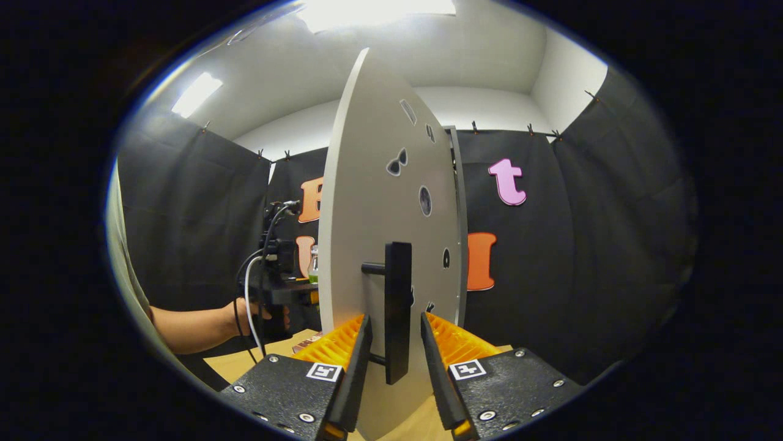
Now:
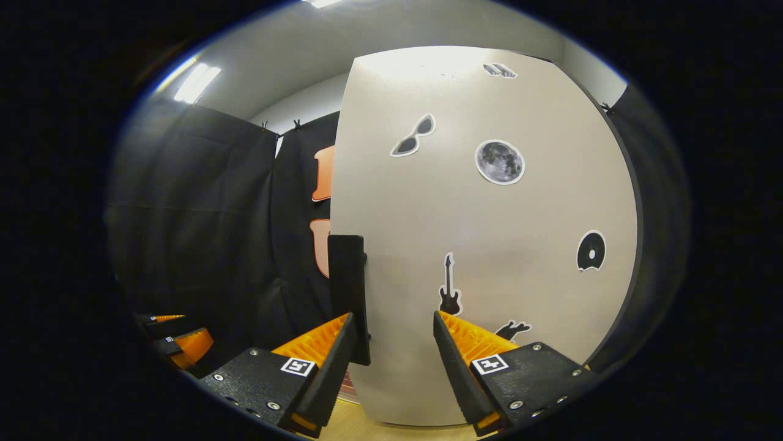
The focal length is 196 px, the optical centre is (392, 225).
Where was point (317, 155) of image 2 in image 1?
[303, 186]
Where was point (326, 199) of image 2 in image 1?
[312, 221]
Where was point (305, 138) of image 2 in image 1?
[294, 168]
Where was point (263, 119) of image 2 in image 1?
[255, 138]
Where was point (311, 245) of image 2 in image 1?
[296, 257]
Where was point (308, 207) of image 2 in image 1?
[295, 227]
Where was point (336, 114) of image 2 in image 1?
[322, 148]
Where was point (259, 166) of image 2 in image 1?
[256, 189]
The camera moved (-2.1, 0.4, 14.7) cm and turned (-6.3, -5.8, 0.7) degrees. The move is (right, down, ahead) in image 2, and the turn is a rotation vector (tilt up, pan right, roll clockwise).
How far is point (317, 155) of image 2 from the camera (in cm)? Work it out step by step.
Match in image 1: (303, 186)
Lens distortion: too large to triangulate
Estimated depth ≈ 73.0 cm
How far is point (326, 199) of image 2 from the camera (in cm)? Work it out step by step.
Match in image 1: (312, 221)
Lens distortion: small
Without the rotation = (312, 221) rotated by (6.3, 5.8, -0.7) degrees = (334, 201)
Disparity in x = 334 - 326 = 8 px, too small to triangulate
Estimated depth ≈ 70.0 cm
